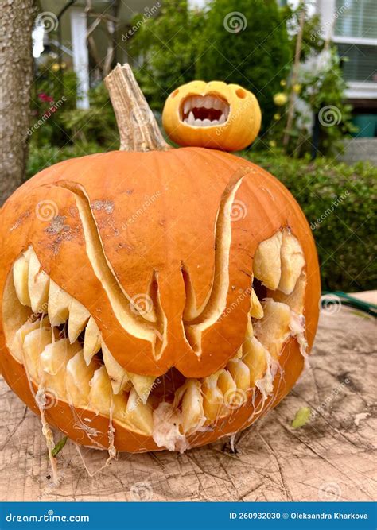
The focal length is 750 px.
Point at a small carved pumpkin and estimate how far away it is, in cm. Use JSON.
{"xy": [211, 116], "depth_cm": 77.6}
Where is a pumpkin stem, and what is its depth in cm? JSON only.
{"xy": [133, 113], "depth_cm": 75.1}
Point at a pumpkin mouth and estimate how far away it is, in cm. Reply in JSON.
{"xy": [204, 110], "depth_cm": 77.4}
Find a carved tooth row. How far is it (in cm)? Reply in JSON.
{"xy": [76, 320], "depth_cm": 61.9}
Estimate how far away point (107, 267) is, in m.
0.63
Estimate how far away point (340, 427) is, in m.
0.71
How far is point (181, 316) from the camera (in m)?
0.62
